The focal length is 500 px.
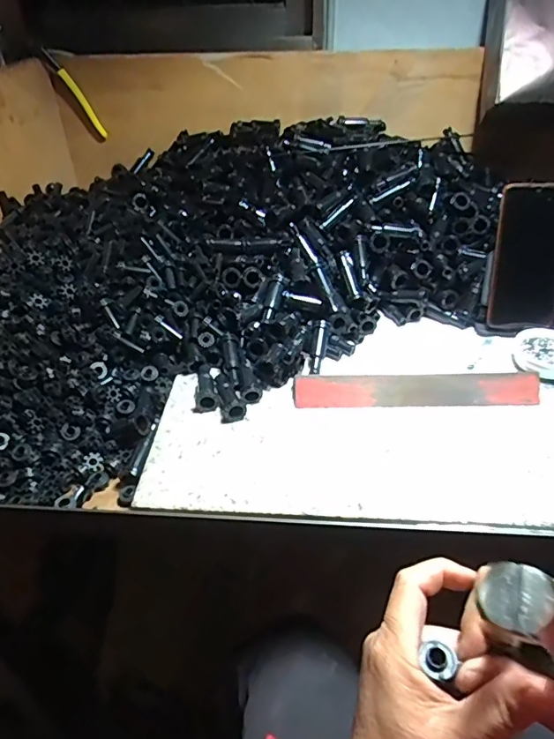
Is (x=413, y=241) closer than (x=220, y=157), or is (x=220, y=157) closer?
(x=413, y=241)

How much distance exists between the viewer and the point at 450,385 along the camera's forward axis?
1.785 feet

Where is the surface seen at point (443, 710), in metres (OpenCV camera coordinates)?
(0.078, 0.160, 0.237)

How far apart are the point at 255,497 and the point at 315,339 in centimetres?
22.5

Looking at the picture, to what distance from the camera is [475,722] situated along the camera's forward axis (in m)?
0.229

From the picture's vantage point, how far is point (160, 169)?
760 millimetres

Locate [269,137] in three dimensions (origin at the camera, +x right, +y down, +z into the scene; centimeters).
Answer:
(-1.2, -35.8, 77.6)

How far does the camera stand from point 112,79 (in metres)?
0.788

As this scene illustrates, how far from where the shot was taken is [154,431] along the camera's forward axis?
0.518 meters

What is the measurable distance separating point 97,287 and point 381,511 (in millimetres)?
406

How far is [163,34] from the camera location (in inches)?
37.01

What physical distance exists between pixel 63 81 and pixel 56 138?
84 mm

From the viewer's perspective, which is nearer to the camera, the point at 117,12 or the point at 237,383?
the point at 237,383

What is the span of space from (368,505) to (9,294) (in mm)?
434

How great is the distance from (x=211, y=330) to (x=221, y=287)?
0.203ft

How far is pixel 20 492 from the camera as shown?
0.478m

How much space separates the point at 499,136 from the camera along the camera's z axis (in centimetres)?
73.2

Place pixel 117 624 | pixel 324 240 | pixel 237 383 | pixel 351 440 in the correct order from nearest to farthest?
1. pixel 351 440
2. pixel 237 383
3. pixel 324 240
4. pixel 117 624

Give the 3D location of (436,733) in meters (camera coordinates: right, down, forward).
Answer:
(0.073, 0.168, 0.232)

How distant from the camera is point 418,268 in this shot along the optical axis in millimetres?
639

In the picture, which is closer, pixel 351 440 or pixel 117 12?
pixel 351 440

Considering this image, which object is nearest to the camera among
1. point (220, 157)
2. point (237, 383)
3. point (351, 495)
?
point (351, 495)

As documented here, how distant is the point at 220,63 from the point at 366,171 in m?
0.282
